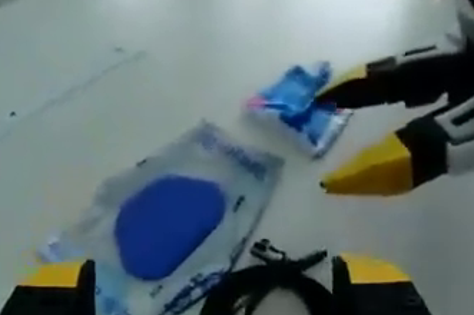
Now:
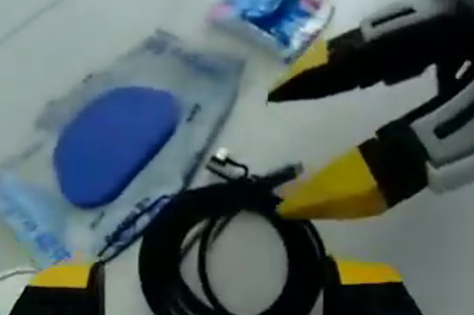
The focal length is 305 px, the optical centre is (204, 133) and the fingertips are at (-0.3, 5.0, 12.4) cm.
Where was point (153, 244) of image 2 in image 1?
[210, 310]
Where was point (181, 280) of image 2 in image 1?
out of view
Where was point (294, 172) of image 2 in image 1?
[322, 255]
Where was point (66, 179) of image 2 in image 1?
[126, 252]
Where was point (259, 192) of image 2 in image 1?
[293, 273]
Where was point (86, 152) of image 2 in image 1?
[145, 230]
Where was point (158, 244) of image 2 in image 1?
[212, 312]
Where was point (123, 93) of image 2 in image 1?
[176, 181]
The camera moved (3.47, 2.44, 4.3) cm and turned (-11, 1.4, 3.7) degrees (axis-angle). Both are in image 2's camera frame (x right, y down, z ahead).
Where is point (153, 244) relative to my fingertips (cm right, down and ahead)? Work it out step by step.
Match in image 1: (210, 310)
Lens distortion: too large to triangulate
Estimated depth ≈ 17.2 cm
Right of the camera ≈ -3.0 cm
Down from the camera ≈ 6.6 cm
Offset = (right, down, depth) − fingertips = (-3.0, 6.6, 17.2) − (-0.3, 5.0, 12.4) = (-2.7, 1.6, 4.8) cm
Between the fingers? no
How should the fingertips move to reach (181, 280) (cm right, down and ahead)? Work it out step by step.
Match in image 1: out of view, so can't triangulate
Estimated depth ≈ 16.5 cm
Right of the camera ≈ -1.4 cm
Down from the camera ≈ 8.7 cm
Offset = (right, down, depth) − fingertips = (-1.4, 8.7, 16.5) − (-0.3, 5.0, 12.4) = (-1.1, 3.7, 4.1) cm
Between the fingers? no
